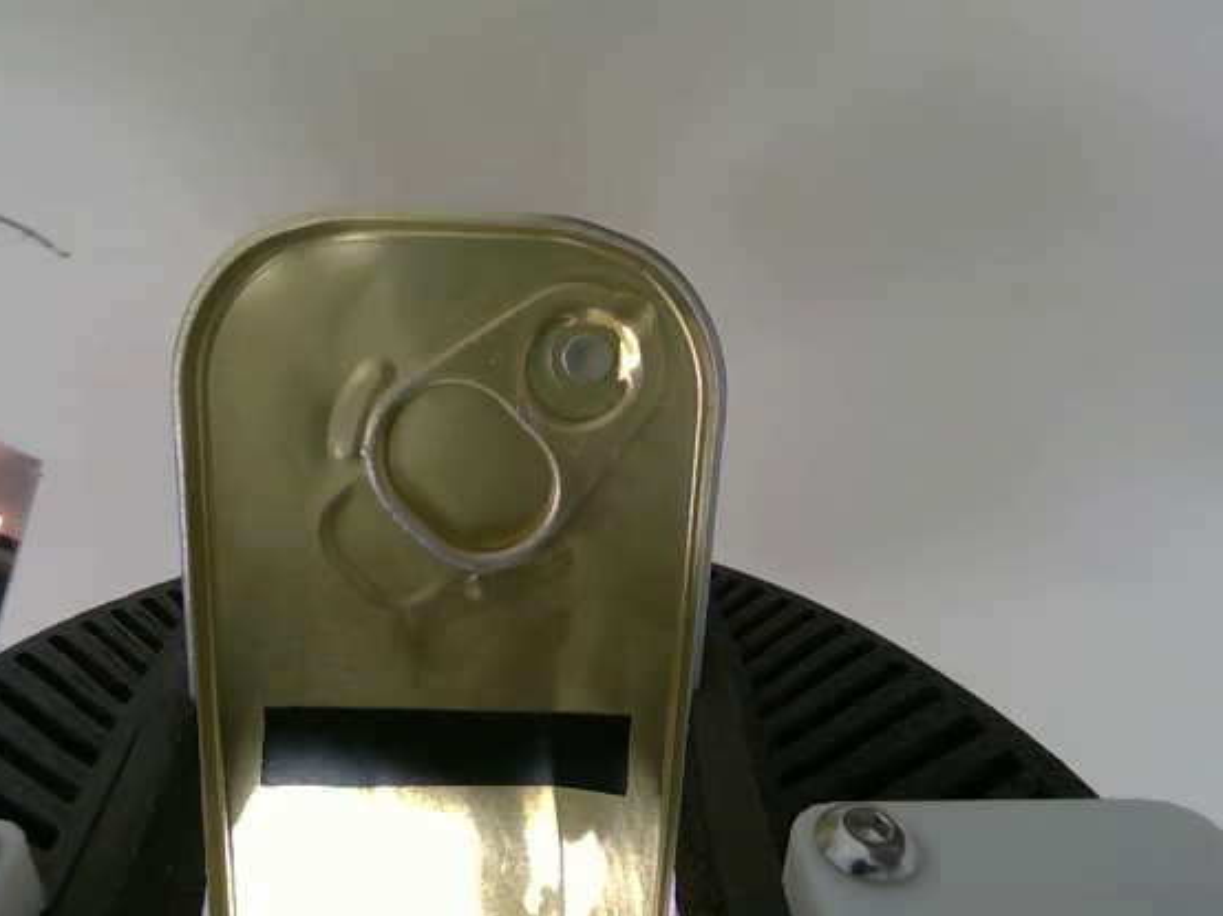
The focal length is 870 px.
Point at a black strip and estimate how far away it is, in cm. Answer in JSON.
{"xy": [444, 749], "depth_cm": 9.2}
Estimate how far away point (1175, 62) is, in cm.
19.9
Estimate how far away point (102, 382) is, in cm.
23.4
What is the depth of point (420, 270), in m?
0.084
